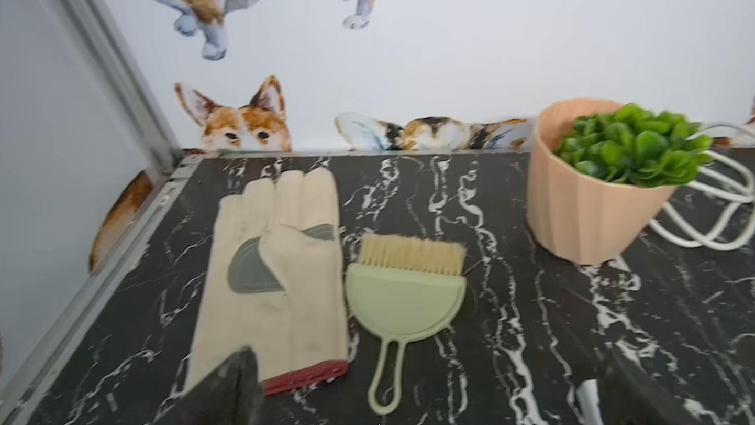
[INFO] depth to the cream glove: 14 inches
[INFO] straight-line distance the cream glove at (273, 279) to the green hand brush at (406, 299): 5 inches
